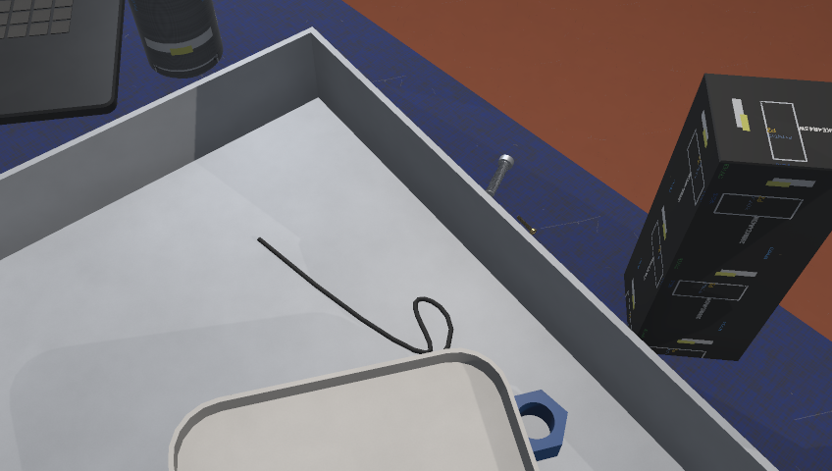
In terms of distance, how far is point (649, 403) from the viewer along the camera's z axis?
514 mm

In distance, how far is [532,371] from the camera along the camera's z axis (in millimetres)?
559

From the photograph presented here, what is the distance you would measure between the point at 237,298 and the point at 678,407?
0.31m

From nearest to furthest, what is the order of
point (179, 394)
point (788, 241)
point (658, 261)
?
1. point (788, 241)
2. point (658, 261)
3. point (179, 394)

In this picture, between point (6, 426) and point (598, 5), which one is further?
point (598, 5)

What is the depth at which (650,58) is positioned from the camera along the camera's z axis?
201.6 cm

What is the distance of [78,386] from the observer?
549 millimetres

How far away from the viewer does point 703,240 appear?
18.15 inches

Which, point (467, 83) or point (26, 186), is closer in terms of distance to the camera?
point (26, 186)

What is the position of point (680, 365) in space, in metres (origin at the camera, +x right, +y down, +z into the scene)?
(0.184, 0.091, 0.567)

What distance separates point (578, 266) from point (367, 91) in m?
0.21

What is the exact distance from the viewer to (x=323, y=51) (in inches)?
25.68

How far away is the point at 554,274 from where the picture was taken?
528mm

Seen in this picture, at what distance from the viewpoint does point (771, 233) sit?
0.45m

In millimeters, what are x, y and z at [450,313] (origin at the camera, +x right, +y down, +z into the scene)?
(25, 56, 585)

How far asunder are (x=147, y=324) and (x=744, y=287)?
40.0cm

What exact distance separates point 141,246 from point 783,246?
44.4cm

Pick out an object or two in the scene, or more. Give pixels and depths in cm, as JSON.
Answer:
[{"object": "box", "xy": [733, 216], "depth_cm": 44.1}]
